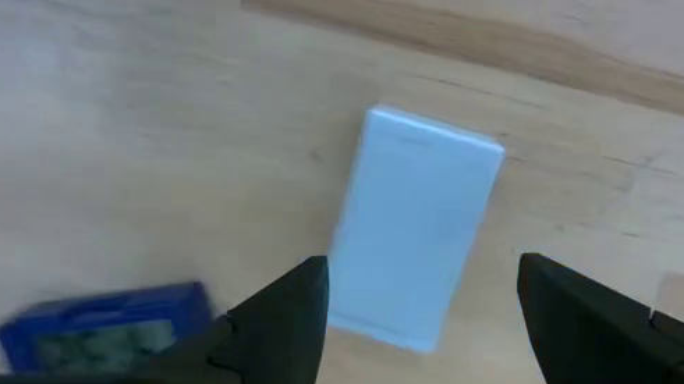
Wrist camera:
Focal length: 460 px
### How wide is the flat white rectangular block from the gripper's point of view? (Unit: centimetres) Just the number.
3.7

### How long is the flat white rectangular block in reality? (Unit: centimetres) Just the number.
6.6

